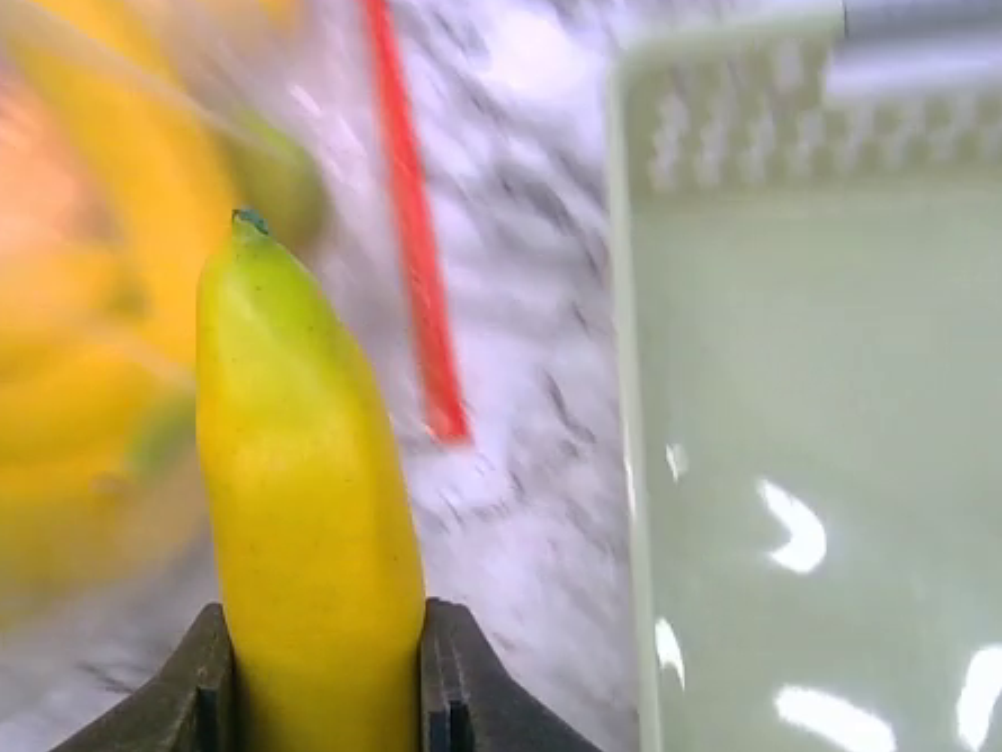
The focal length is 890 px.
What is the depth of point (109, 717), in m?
0.093
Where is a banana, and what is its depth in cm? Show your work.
Position in the image: (318, 561)
Opposite edges: (229, 632), (423, 621)
Size in pixels = √((423 - 229)² + (632 - 621)²) = 194 px
Actual size ≈ 2.6 cm
Distance = focal length · actual size / size in pixels = 890 · 2.6 / 194 = 11.9 cm
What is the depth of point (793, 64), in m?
0.250
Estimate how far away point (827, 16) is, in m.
0.238
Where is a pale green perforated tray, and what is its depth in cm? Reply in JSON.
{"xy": [854, 282], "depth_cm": 30.4}
